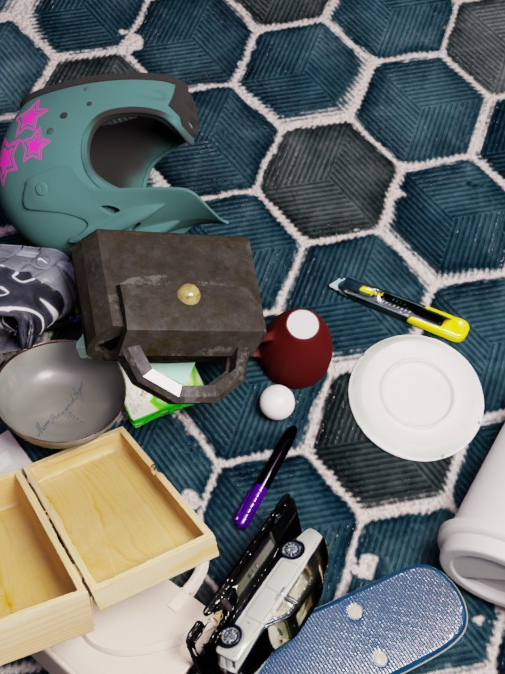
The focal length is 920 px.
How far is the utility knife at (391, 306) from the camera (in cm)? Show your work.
Edge pixels: (328, 284), (468, 334)
True size parallel to the image plane: about 17.9 cm
Size in pixels = sqrt((468 - 328)^2 + (334 - 284)^2) = 149 px
Distance = focal length * true size / size in pixels = 920 * 17.9 / 149 = 110.5 cm
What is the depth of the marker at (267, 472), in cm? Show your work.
Edge pixels: (293, 425), (237, 528)
True size parallel to the image plane: about 13.1 cm
Size in pixels = sqrt((293 - 237)^2 + (528 - 425)^2) = 117 px
Distance = focal length * true size / size in pixels = 920 * 13.1 / 117 = 103.0 cm
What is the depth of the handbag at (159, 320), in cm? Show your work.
Edge pixels: (81, 314), (263, 314)
True size parallel to the image plane: about 19.4 cm
Size in pixels = 263 - 81 = 182 px
Distance = focal length * true size / size in pixels = 920 * 19.4 / 182 = 98.1 cm
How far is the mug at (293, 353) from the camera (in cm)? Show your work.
Edge pixels: (293, 308), (293, 389)
True size parallel to the image plane: about 9.2 cm
Size in pixels = 389 - 308 = 81 px
Distance = focal length * true size / size in pixels = 920 * 9.2 / 81 = 104.5 cm
